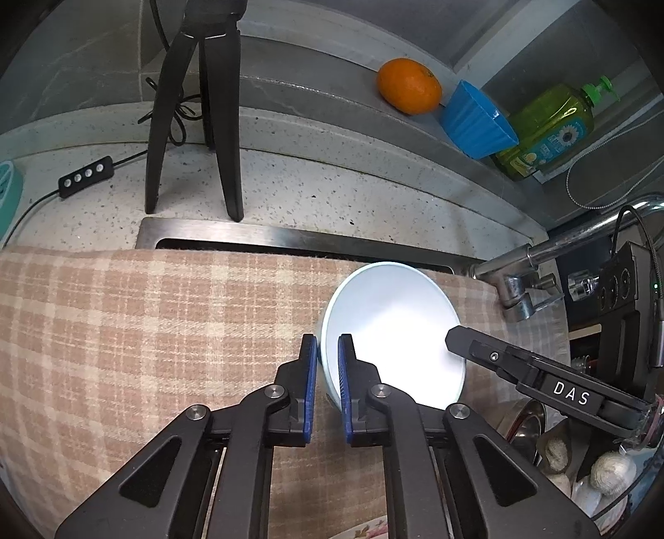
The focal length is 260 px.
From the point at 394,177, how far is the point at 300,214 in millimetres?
146

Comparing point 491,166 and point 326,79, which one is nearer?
point 326,79

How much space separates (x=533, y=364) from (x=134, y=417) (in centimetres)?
23.4

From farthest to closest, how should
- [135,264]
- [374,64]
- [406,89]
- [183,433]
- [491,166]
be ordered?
1. [491,166]
2. [374,64]
3. [406,89]
4. [135,264]
5. [183,433]

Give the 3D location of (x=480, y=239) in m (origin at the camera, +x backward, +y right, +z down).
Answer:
(-0.368, 0.254, -0.058)

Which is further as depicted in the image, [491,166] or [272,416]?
[491,166]

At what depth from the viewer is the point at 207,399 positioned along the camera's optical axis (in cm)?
13.8

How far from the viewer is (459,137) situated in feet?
0.850

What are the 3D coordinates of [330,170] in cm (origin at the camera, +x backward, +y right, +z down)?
(-28.1, 0.4, -12.3)

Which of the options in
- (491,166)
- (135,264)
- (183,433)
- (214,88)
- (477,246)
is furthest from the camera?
(477,246)

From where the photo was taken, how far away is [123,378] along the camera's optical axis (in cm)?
11.7

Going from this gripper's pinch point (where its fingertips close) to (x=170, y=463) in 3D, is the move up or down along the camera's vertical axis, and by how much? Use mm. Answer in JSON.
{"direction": "down", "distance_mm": 20}

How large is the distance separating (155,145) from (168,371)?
15.1 cm

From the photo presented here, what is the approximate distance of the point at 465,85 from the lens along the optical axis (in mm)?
235

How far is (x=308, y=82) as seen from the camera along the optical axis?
197 mm

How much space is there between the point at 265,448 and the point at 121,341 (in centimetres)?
13.9

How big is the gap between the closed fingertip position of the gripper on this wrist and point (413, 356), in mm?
74

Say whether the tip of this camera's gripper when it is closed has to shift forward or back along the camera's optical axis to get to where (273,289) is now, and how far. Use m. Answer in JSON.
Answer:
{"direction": "forward", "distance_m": 0.050}

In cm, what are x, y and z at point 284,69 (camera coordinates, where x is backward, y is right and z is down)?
(-19.2, -4.4, -20.7)

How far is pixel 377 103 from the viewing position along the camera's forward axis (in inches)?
8.94

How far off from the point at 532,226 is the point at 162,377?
0.677 meters

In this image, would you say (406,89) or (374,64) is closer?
(406,89)

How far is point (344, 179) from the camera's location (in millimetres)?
284

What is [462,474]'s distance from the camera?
0.141ft

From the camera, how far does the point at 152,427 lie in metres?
0.115

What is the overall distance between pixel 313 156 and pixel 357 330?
20.2 centimetres

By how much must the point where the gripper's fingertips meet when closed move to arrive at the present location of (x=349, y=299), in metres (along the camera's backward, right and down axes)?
(-0.020, 0.013, -0.020)
